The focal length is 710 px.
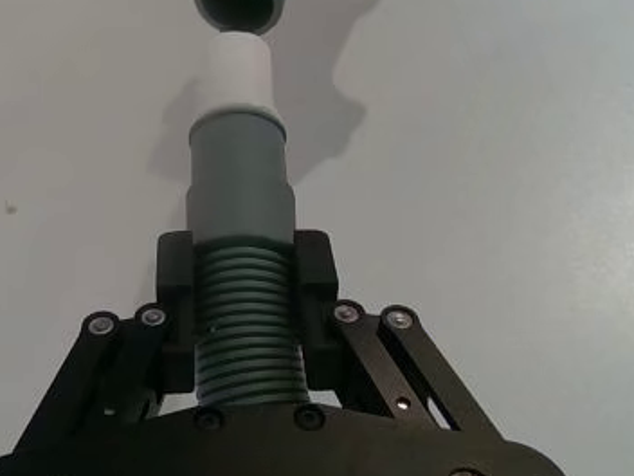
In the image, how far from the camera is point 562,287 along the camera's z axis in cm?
29.9

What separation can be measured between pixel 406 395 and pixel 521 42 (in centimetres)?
28.0

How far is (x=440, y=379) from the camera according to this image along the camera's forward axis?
13.5 cm

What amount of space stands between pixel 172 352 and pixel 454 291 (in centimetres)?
17.9

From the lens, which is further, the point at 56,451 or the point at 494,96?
the point at 494,96

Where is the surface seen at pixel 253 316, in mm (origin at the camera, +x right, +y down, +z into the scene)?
(-14, 16, 149)

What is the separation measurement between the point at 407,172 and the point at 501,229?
0.048 m

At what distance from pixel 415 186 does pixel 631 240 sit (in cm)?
8.9

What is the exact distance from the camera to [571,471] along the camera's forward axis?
261 millimetres

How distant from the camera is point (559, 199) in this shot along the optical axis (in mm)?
320

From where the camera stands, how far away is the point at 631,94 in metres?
0.345

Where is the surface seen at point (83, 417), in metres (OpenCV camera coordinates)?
(-0.041, 0.031, 0.122)

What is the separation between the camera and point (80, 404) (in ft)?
0.403

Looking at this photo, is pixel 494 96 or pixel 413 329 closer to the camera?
pixel 413 329

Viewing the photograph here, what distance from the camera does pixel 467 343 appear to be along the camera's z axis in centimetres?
28.8

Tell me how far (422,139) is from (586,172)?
0.071m

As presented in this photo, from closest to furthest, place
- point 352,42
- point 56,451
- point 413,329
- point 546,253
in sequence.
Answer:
point 56,451
point 413,329
point 546,253
point 352,42

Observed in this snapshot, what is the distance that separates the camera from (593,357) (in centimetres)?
28.3

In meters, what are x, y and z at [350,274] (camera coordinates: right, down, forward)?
(0.013, 0.015, 0.305)

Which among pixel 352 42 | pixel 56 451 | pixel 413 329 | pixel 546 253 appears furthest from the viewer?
pixel 352 42

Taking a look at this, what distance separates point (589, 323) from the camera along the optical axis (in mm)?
290

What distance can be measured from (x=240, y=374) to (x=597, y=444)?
6.70 inches

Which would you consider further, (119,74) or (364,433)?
(119,74)
